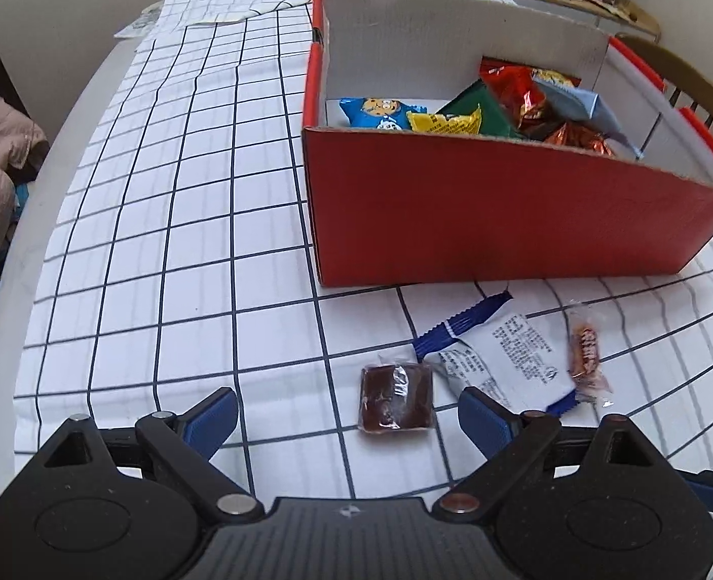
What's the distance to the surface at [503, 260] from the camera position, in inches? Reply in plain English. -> In this image, the depth of the surface at [503, 260] is roughly 7.9 inches.
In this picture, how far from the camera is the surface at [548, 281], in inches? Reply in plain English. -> In camera coordinates, the surface at [548, 281] has a depth of 8.7 inches.
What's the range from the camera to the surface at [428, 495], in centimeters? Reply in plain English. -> From where the picture was taken, the surface at [428, 495] is about 16.1 centimeters away.
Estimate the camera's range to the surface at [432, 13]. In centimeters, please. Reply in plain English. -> Along the camera's viewing axis, the surface at [432, 13] is 25.3 centimeters out.
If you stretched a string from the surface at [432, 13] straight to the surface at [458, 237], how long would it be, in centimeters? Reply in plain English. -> The vector from the surface at [432, 13] to the surface at [458, 237] has a length of 21.9 centimeters.
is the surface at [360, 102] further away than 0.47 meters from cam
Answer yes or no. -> no
